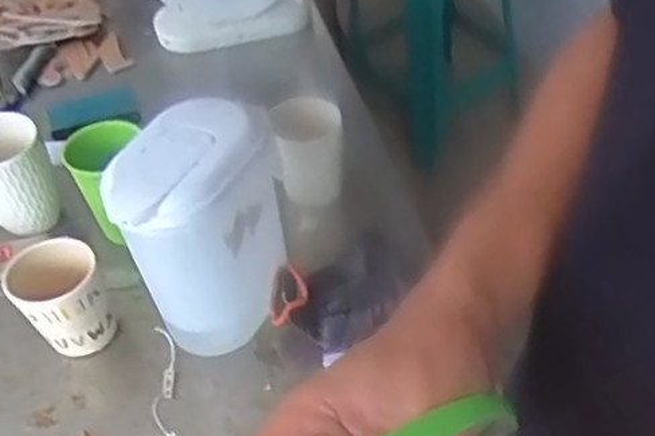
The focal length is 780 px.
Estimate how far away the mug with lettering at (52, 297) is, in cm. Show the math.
Opposite edges: (23, 248), (110, 344)
True size: about 11.4 cm
Size in pixels = sqrt((110 - 23)^2 + (344 - 248)^2) = 130 px
Depth = focal length * true size / size in pixels = 780 * 11.4 / 130 = 68.4 cm
